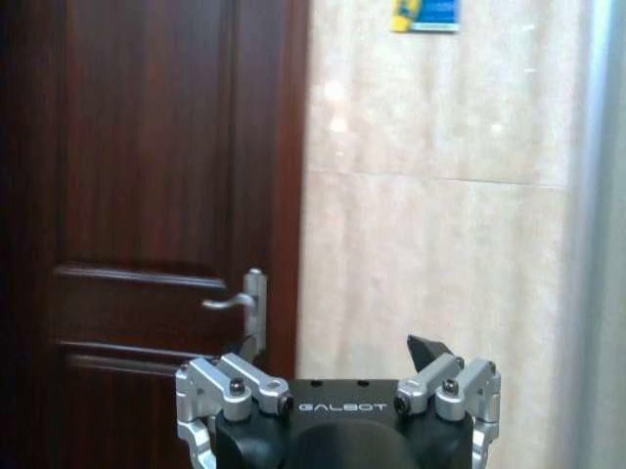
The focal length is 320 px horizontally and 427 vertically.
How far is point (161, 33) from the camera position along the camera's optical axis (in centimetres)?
72.3

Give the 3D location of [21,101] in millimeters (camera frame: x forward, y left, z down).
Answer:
(751, 693, -240)

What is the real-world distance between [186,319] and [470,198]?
0.638m

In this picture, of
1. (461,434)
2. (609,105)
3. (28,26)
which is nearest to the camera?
(461,434)

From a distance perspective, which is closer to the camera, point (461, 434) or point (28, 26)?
point (461, 434)

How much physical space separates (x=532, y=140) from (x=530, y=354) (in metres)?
0.293

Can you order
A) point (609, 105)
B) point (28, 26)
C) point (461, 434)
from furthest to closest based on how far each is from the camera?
point (28, 26) > point (609, 105) > point (461, 434)

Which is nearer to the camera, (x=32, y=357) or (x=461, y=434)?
(x=461, y=434)

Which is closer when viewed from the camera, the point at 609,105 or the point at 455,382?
the point at 455,382

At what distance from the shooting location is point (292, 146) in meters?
0.594

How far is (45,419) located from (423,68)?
3.438ft

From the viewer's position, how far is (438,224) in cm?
59.1

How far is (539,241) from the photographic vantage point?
0.576 m

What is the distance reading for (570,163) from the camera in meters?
0.568

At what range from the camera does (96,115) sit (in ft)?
2.432

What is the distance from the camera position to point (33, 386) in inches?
30.50

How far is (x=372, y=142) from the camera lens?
0.598 m

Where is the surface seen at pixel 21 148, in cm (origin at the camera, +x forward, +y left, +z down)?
(75.4, 69.8, -15.8)

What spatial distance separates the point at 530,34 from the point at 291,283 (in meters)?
0.546

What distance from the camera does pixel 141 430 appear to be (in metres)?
0.763

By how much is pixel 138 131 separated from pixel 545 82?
0.838m

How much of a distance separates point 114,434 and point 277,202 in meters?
0.606

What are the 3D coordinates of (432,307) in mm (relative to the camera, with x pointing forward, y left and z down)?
(596, -219, 98)
